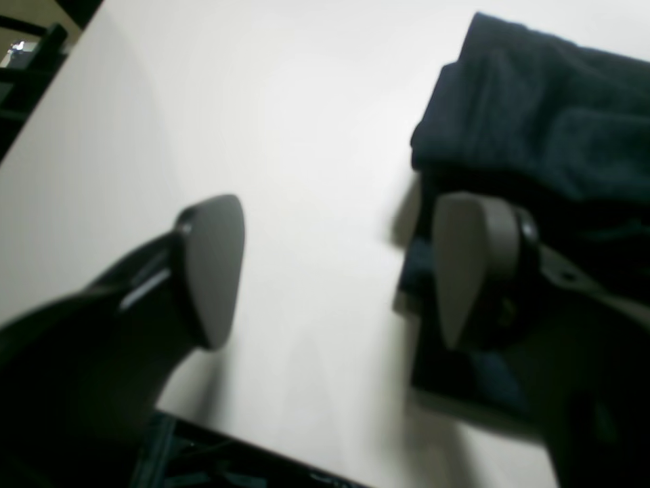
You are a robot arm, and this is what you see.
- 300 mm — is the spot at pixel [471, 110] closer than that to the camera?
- yes
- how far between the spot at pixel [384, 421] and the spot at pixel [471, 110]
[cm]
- Between the spot at pixel [384, 421] and the spot at pixel [471, 110], the distance is 11.1 cm.
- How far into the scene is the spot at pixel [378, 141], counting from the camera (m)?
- The depth of the spot at pixel [378, 141] is 0.164 m.
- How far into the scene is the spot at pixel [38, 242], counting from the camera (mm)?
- The camera sees the spot at pixel [38, 242] at a depth of 188 mm.
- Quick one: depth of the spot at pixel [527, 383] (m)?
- The spot at pixel [527, 383] sits 0.077 m from the camera.
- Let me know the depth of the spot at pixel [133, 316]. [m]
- The range from the camera to the spot at pixel [133, 316] is 0.071 m.
